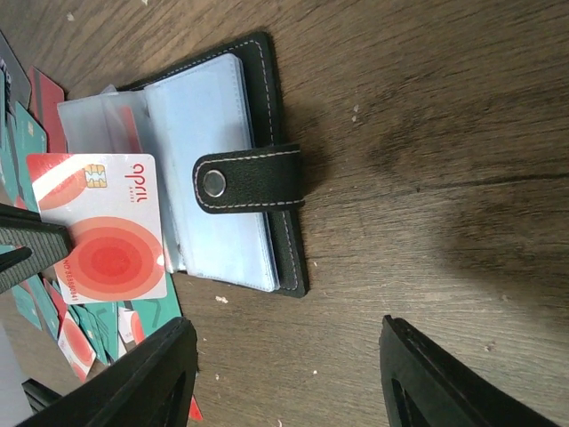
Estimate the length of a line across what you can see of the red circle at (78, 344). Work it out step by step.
Physical size ≈ 5.1 cm
Edges: (64, 319), (89, 363)
Size in the image = √((89 - 64)² + (363 - 319)²) = 51 px
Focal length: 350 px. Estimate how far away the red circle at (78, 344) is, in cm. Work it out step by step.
Depth = focal length × physical size / size in the image = 350 × 5.1 / 51 = 35.0 cm
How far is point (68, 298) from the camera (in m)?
0.19
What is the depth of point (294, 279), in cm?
14.4
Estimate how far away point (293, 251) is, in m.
0.14
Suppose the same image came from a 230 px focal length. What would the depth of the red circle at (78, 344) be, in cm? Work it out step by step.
Depth = focal length × physical size / size in the image = 230 × 5.1 / 51 = 23.0 cm
